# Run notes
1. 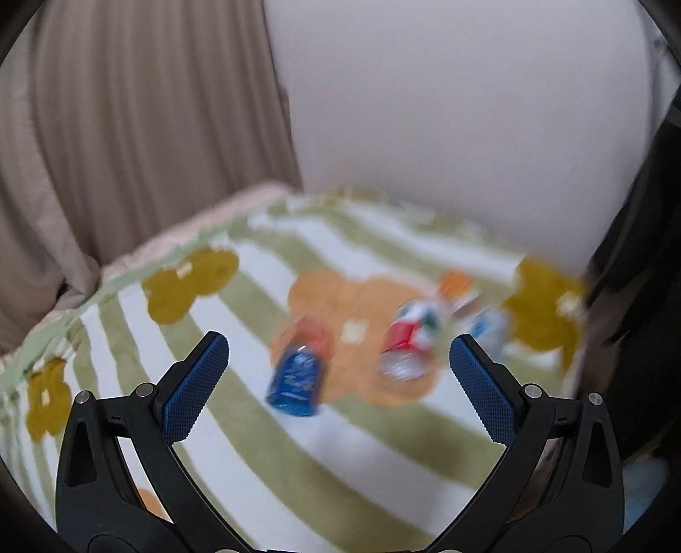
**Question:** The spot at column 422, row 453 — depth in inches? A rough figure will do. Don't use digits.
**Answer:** Nine inches

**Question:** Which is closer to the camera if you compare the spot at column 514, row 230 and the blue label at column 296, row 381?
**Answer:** The blue label at column 296, row 381

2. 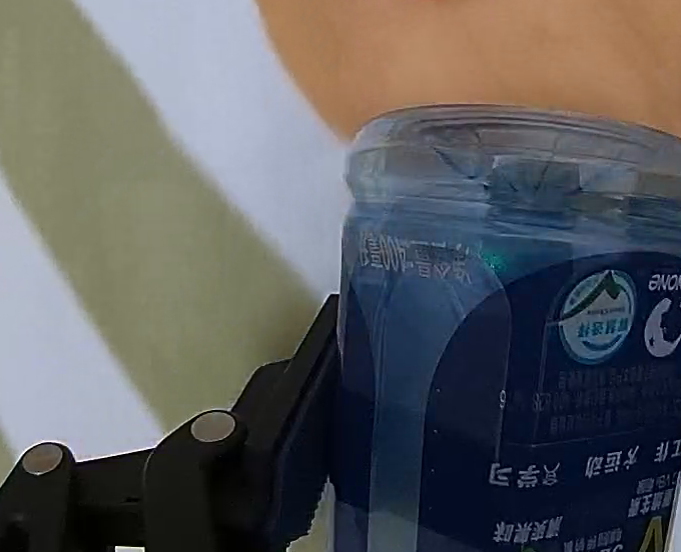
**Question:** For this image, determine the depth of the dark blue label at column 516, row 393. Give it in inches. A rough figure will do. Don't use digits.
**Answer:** Three inches

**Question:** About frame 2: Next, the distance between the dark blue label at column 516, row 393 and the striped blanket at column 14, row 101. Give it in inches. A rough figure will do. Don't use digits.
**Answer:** Ten inches

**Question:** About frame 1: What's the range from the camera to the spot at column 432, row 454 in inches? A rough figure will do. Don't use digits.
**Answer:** Nine inches

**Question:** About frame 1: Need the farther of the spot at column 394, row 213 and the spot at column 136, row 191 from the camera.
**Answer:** The spot at column 136, row 191

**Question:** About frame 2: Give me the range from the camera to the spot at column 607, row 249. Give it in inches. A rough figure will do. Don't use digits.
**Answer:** Three inches

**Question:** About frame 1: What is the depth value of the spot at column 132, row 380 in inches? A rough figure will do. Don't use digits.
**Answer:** Thirteen inches

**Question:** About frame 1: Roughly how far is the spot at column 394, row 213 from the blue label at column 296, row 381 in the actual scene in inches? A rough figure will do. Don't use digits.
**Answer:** Eighteen inches

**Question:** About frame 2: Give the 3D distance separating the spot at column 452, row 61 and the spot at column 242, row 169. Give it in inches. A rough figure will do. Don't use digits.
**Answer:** Three inches

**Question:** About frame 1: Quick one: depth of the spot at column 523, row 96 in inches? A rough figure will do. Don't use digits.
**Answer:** Sixteen inches

